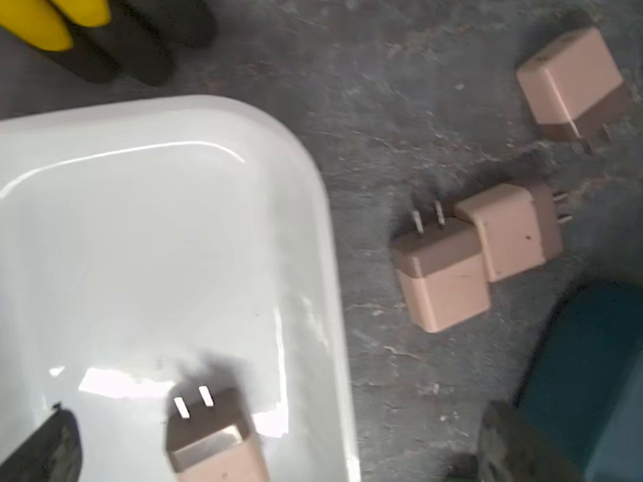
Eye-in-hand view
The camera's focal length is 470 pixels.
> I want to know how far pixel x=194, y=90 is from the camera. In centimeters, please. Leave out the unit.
22.3
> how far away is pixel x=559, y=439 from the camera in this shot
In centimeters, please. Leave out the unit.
28.6
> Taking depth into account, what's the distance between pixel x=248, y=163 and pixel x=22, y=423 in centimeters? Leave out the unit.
16.2
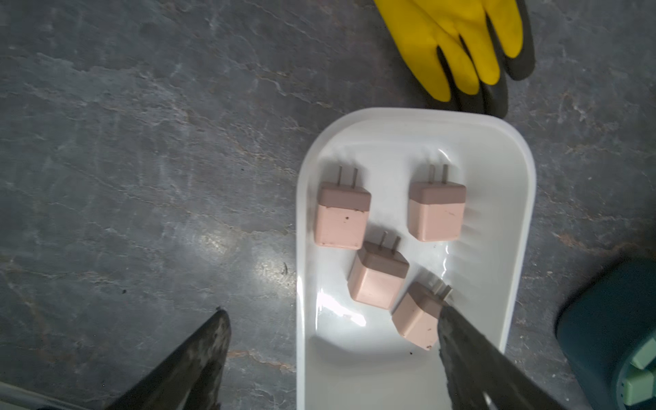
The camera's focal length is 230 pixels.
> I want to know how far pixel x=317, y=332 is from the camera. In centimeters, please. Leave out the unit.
22.4
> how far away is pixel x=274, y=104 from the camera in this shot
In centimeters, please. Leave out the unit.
18.3
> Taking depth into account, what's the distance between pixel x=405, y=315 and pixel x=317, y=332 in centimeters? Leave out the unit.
8.6
